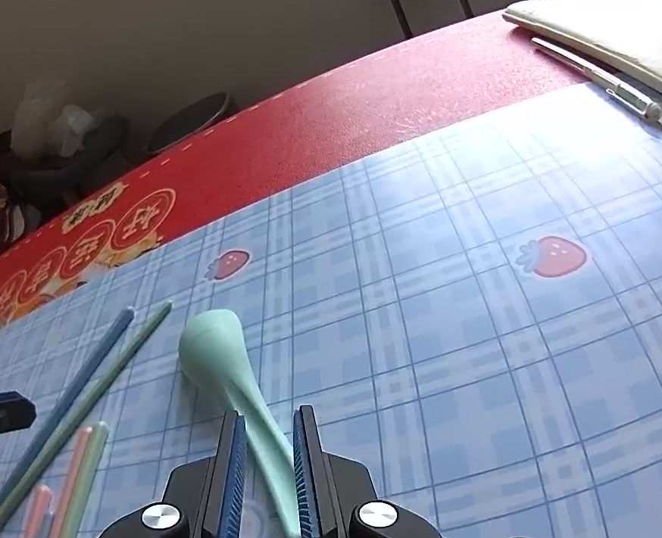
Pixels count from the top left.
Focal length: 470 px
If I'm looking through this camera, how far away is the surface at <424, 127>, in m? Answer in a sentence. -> The distance between the lens and the surface at <424, 127> is 0.298 m.
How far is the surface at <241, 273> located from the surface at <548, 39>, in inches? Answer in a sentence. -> The vector from the surface at <241, 273> to the surface at <548, 39> has a length of 12.2 in.
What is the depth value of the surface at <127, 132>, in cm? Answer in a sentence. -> The estimated depth of the surface at <127, 132> from the camera is 114.9 cm.
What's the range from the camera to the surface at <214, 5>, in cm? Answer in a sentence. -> Measured from the camera, the surface at <214, 5> is 99.1 cm away.
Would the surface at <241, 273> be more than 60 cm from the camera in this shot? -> nope
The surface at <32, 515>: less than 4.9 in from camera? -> nope
